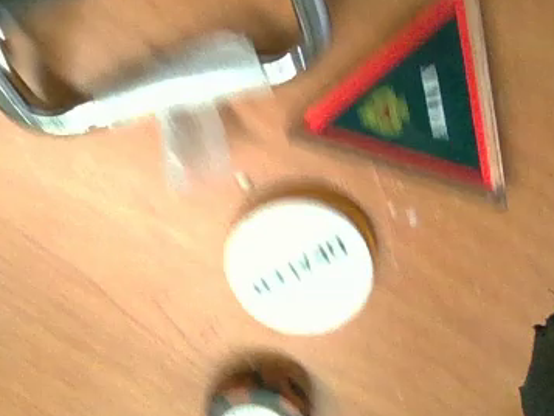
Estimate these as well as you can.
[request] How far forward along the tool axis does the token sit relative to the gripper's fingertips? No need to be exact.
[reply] Approx. 96 mm
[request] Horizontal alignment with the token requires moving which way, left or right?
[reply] Right
